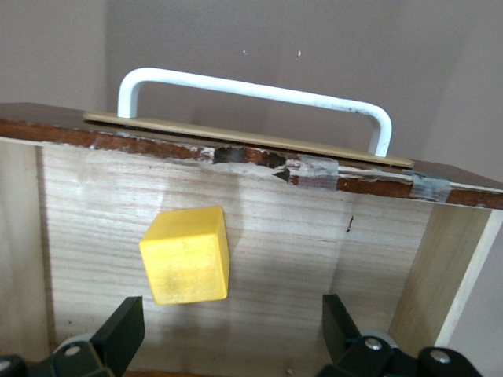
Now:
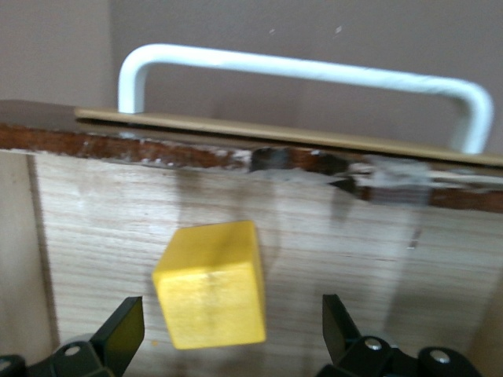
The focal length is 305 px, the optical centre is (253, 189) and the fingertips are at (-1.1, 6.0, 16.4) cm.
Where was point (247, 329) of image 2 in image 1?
[213, 288]
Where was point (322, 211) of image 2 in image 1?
[277, 200]
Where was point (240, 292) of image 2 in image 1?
[207, 257]
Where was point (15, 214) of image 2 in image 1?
[24, 196]
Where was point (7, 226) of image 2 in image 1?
[18, 205]
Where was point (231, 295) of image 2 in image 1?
[201, 260]
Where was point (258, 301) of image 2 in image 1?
[222, 265]
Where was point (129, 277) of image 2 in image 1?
[117, 253]
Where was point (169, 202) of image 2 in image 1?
[153, 190]
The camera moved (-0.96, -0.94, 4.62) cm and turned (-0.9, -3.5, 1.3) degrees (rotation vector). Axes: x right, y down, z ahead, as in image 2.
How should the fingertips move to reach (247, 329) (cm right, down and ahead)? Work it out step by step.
Match in image 1: (213, 288)
Lens distortion: small
Corrected for the turn = (213, 288) rotated by (0.9, 3.5, -1.3) degrees = (234, 283)
Disparity in y = 283 - 329 = -46 px
Pixels from centre = 283 - 189 = 94 px
Depth = (focal length · move down - pixels from centre · move ahead) / disparity = (305 · (-0.94) - 94 · 4.62) / (-46) = (-286.7 - 434.28) / (-46) = -720.98 / (-46) = 15.7 cm
Right of the camera = (x - centre x) · depth / focal length = (247 - 253) · 15.7 / 305 = -0.3 cm
Down from the camera = (y - centre y) · depth / focal length = (329 - 189) · 15.7 / 305 = 7.2 cm
Offset = (right, down, depth) - fingertips = (-0.3, 7.2, 15.7) - (-1.1, 6.0, 16.4) = (0.8, 1.2, -0.7) cm
Between the fingers? maybe
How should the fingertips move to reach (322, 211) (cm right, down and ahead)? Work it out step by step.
Match in image 1: (277, 200)
Lens distortion: small
Corrected for the turn = (277, 200) rotated by (0.9, 3.5, -1.3) degrees = (296, 194)
Disparity in x = 296 - 322 = -26 px
Pixels from centre = 296 - 253 = 43 px
Depth = (focal length · move right - pixels from centre · move ahead) / disparity = (305 · (-0.96) - 43 · 4.62) / (-26) = (-292.8 - 198.66) / (-26) = -491.46 / (-26) = 18.9 cm
Right of the camera = (x - centre x) · depth / focal length = (322 - 253) · 18.9 / 305 = 4.3 cm
Down from the camera = (y - centre y) · depth / focal length = (211 - 189) · 18.9 / 305 = 1.4 cm
Offset = (right, down, depth) - fingertips = (4.3, 1.4, 18.9) - (-1.1, 6.0, 16.4) = (5.4, -4.6, 2.5) cm
Between the fingers? no
